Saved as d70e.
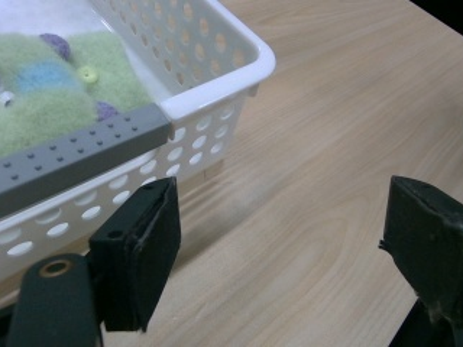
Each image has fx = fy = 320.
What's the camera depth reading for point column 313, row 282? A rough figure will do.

174 mm

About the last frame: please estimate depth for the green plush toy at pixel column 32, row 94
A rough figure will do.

149 mm

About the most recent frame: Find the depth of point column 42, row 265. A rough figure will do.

68 mm

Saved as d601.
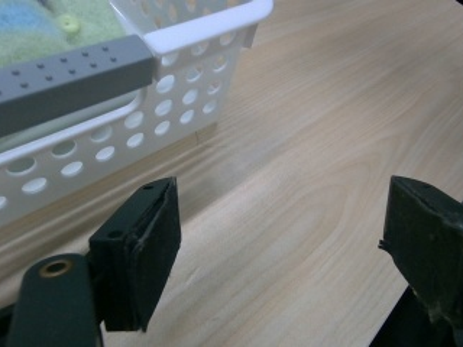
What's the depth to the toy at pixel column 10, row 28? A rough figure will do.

137 mm

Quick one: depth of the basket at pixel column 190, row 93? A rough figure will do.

153 mm

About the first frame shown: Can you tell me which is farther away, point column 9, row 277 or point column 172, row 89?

point column 172, row 89

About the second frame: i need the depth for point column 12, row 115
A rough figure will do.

86 mm

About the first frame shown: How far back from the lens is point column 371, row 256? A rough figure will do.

190 mm

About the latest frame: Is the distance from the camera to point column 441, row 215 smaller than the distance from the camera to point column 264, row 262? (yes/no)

yes

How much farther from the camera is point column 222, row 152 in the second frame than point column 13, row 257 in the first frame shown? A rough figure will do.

50 mm

